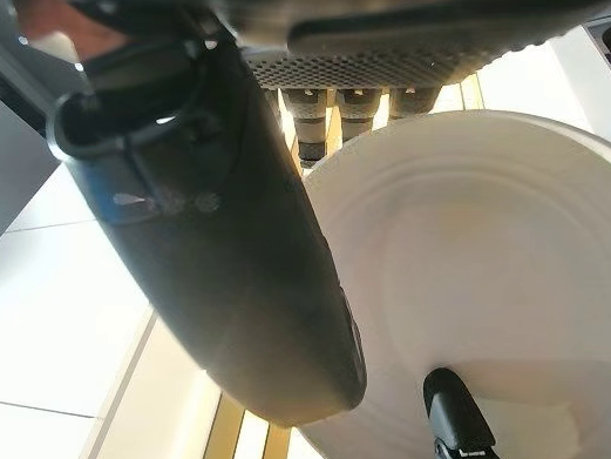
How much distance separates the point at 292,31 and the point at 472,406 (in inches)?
6.55

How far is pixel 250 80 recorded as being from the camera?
0.060 meters

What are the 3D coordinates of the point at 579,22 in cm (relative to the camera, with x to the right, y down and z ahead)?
(4.2, -3.2, 5.2)

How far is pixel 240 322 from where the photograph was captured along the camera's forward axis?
7.5 centimetres

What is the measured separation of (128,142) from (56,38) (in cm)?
1.6

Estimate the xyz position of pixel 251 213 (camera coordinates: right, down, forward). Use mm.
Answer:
(-10, -3, 64)

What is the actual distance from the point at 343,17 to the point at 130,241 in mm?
50

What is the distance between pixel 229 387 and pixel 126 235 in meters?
0.049

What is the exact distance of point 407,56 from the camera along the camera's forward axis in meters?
0.068

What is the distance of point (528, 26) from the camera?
5.2cm

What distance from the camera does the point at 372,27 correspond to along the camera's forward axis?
0.176ft

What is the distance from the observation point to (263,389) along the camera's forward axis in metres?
0.091

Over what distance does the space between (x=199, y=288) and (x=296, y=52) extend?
47mm

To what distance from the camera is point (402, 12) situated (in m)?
0.051

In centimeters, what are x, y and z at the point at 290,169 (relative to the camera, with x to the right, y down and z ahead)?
(-0.3, -1.2, 6.9)

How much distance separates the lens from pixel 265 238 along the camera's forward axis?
2.66 inches

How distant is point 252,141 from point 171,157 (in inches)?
0.52

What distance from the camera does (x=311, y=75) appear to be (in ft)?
0.281
